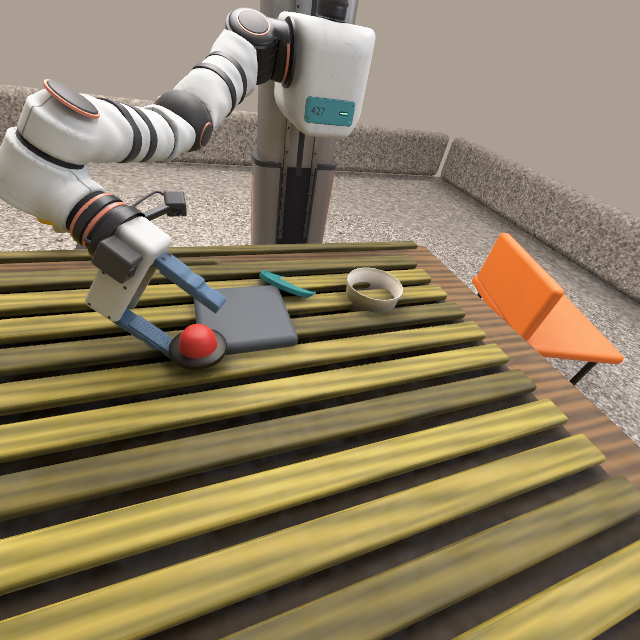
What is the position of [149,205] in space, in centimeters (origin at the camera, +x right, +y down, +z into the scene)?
(-128.4, -86.2, 252.6)

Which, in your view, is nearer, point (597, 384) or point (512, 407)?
point (512, 407)

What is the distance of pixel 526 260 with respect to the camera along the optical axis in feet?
4.543

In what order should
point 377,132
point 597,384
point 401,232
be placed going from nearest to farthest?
point 597,384
point 401,232
point 377,132

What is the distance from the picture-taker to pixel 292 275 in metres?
0.663

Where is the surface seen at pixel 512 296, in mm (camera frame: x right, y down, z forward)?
(826, -101, 1440)

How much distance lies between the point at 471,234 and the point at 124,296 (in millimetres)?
3214

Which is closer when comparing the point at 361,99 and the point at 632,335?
the point at 361,99

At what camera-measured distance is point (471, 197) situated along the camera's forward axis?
12.691ft

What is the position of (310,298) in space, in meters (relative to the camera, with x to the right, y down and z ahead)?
(-0.017, -0.038, 0.593)

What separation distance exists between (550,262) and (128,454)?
3.375 meters

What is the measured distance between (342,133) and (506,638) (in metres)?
0.865

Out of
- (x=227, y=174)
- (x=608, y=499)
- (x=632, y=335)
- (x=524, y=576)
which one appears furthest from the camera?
(x=227, y=174)

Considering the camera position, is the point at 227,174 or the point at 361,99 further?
the point at 227,174

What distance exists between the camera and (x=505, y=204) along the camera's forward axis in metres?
3.425

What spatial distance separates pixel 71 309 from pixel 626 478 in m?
0.780

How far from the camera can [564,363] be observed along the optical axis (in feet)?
6.097

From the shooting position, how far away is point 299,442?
1.260ft

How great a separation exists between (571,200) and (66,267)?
11.607 ft

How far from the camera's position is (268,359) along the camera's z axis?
1.544ft

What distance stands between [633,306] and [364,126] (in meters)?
2.946

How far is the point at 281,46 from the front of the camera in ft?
2.124

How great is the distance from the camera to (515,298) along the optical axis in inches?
55.90
